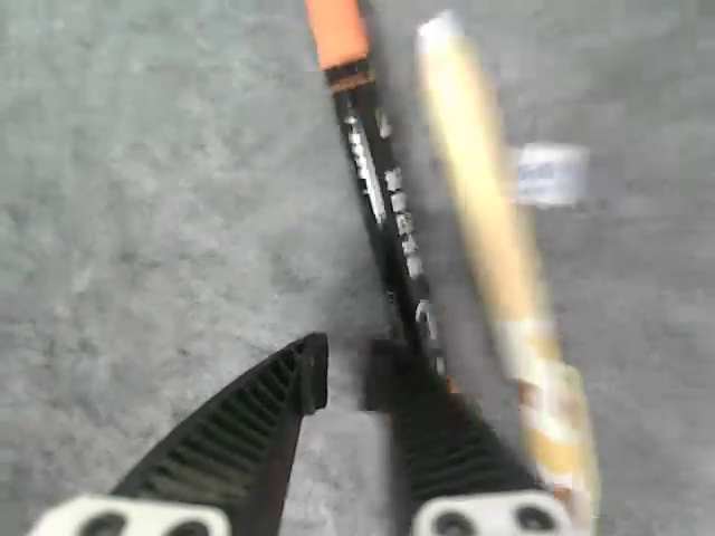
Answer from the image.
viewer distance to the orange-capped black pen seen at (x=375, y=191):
4.5 inches
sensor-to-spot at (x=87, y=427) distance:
5.2 inches
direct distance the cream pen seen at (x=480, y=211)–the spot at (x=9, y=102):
4.2 inches
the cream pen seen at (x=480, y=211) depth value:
4.4 inches
